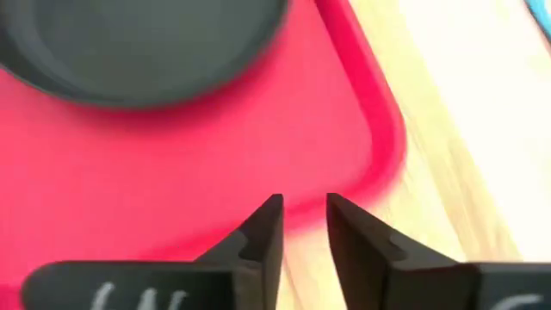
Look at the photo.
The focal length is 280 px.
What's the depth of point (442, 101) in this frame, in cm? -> 24.9
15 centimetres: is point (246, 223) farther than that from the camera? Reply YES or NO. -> NO
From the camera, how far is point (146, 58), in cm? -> 22.9
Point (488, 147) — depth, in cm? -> 24.2
